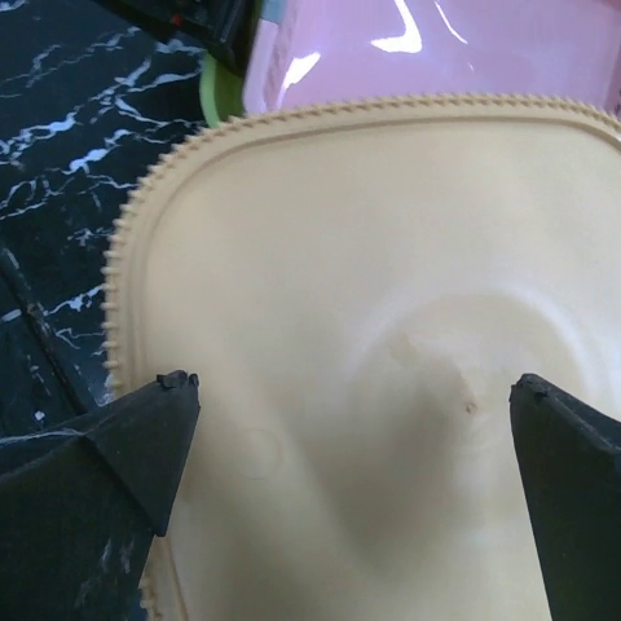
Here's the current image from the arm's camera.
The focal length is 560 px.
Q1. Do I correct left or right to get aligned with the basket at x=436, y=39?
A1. right

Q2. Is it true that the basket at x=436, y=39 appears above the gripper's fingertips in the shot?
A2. yes

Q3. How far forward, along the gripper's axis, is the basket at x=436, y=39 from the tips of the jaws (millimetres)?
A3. 380

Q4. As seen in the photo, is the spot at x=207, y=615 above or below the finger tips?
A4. below

